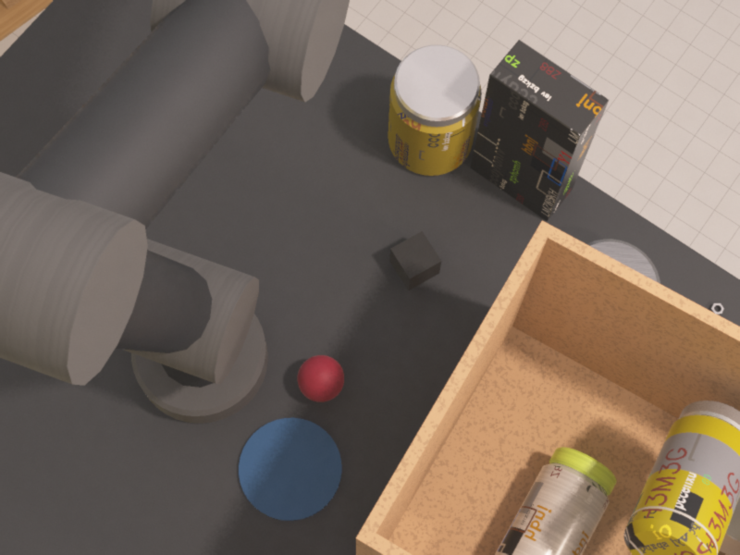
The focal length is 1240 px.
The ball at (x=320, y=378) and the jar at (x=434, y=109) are 9.6 in apart.
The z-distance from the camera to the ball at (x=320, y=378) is 40.5 in.
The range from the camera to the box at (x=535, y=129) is 39.1 in.
